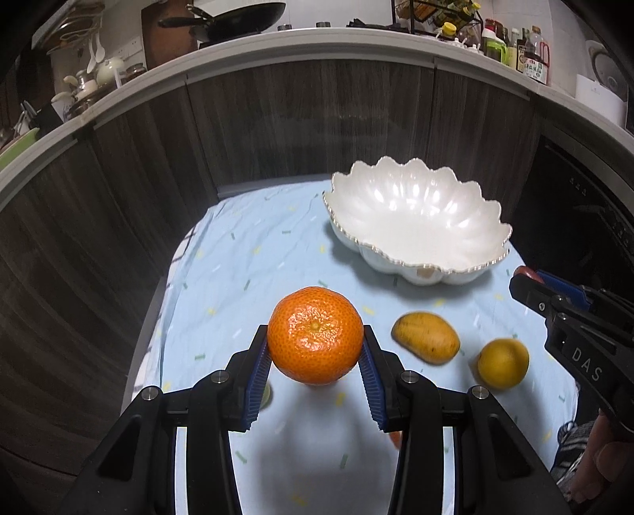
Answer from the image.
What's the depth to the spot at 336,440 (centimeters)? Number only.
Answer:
18.2
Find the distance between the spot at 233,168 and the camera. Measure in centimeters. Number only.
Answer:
58.1
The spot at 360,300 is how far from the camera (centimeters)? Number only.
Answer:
29.0
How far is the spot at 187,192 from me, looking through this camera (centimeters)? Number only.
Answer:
61.8
